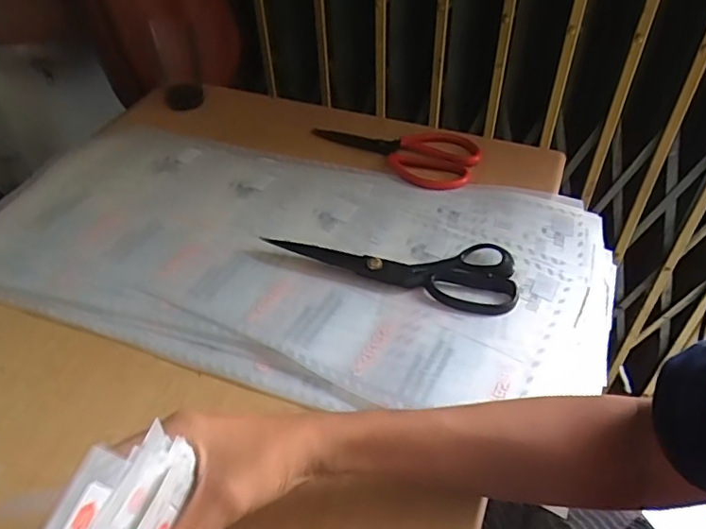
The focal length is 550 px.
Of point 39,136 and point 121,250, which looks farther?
point 39,136

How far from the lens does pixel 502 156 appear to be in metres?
0.674

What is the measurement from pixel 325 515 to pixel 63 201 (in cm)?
44.6

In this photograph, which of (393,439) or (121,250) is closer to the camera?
(393,439)

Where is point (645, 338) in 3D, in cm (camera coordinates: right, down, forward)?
(59.6, 15.1, 110.5)

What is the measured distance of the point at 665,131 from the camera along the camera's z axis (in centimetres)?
83.6

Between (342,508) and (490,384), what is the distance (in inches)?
6.03

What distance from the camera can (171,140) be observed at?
68.9cm

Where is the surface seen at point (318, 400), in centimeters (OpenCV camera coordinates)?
(-2.8, 10.9, 44.5)

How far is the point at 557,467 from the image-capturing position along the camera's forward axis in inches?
13.73

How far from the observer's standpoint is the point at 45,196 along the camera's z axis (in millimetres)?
618

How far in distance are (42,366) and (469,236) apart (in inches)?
16.04

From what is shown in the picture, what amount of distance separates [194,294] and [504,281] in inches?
11.35

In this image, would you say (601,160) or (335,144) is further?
(601,160)

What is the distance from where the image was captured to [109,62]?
777mm

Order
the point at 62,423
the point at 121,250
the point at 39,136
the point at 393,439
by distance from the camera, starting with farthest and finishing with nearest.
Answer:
the point at 39,136 → the point at 121,250 → the point at 62,423 → the point at 393,439

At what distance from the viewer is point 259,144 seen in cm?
71.6

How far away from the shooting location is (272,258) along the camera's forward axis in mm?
547

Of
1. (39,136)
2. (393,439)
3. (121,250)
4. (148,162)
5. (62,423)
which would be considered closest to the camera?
(393,439)

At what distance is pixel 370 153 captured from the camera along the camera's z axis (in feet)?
2.217

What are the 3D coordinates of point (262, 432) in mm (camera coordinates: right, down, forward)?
(-54, 99, 329)

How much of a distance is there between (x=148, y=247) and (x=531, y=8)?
2.205ft

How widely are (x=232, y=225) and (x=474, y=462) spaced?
34.7 centimetres
